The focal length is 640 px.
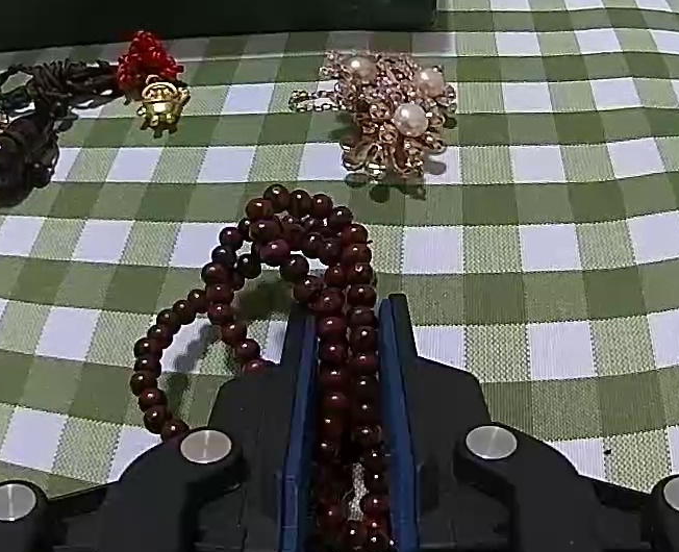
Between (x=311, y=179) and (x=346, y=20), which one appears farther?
(x=346, y=20)

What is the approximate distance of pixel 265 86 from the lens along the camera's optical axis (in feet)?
0.641

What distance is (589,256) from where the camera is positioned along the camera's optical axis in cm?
14.7

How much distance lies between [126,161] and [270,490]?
133mm

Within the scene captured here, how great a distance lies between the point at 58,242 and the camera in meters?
0.165

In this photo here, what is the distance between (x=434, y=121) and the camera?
0.555 feet

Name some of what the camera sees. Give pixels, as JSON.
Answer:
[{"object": "dark red bead string", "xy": [331, 290]}]

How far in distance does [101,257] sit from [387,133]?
0.082 m

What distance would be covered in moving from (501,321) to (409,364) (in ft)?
0.164

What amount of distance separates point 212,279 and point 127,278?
0.109 ft

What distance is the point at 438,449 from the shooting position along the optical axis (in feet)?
0.265

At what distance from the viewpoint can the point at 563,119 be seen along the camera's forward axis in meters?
0.176

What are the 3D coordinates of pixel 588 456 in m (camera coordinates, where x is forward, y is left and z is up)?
(0.120, -0.050, -0.038)

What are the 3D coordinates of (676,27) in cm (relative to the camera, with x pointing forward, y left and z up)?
(19.8, -12.4, 8.6)

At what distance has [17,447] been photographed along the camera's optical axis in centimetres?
13.0

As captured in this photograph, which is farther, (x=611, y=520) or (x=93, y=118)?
(x=93, y=118)

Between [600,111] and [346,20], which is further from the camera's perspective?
[346,20]

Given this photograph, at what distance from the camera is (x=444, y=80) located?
175mm
